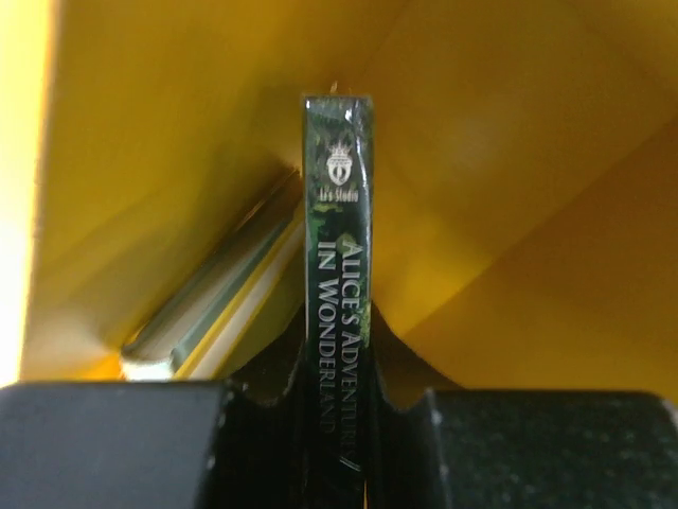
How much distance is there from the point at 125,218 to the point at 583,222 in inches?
9.11

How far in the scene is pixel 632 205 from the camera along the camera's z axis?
0.20 meters

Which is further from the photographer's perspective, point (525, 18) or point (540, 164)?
point (540, 164)

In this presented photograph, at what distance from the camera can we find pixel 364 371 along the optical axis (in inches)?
3.71

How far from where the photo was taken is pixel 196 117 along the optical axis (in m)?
0.08

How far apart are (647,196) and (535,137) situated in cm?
6.7

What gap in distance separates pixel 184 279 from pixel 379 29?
152 millimetres

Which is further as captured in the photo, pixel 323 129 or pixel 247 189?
pixel 247 189

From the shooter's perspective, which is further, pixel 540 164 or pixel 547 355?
pixel 540 164

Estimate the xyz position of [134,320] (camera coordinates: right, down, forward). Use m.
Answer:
(-0.060, 0.018, 0.117)

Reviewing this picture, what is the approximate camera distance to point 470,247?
0.29 metres

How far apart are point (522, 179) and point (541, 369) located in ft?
0.39

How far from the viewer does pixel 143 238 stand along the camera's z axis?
3.58 inches

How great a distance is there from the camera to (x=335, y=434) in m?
0.10

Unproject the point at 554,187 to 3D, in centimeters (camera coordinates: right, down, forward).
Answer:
(12.7, -4.2, 25.1)

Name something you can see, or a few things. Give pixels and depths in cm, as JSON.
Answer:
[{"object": "yellow shelf", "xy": [509, 159], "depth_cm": 25.0}, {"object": "book", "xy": [337, 212], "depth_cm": 8.6}, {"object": "dark-green paperback", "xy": [339, 255], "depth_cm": 8.8}]

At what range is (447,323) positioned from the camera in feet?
0.97

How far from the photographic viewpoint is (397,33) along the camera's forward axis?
0.23 meters
